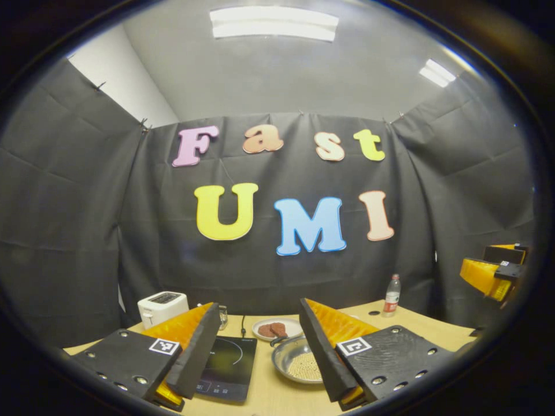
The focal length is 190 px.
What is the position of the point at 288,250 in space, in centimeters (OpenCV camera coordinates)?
(6.1, 25.0, 93.4)

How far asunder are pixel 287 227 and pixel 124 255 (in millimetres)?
1003

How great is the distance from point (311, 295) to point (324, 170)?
2.669ft

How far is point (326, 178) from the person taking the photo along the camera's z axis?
1.06 meters

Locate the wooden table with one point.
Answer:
[428,326]

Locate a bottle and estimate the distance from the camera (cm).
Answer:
[392,295], 59.6 cm

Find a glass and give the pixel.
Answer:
[223, 316]

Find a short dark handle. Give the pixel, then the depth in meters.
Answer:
[279,340], 0.459 meters

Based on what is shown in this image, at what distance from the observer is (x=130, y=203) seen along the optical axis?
90.6 cm

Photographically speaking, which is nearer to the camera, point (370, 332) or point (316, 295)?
point (370, 332)

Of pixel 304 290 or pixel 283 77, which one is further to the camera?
pixel 283 77

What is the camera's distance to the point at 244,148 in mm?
1121

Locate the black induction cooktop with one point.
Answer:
(229, 363)

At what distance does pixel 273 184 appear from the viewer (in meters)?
1.03

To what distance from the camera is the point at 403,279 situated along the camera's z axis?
794 mm

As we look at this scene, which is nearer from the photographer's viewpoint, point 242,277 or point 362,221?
point 242,277

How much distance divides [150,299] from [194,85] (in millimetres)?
3029

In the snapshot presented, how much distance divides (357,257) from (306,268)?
29.8cm

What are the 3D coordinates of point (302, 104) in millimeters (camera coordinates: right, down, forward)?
(414, -1780, 2397)

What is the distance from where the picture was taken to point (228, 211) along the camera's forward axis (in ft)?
3.18

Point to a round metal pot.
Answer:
[297, 363]

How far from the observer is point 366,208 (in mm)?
1013

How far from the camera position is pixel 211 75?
1.88m
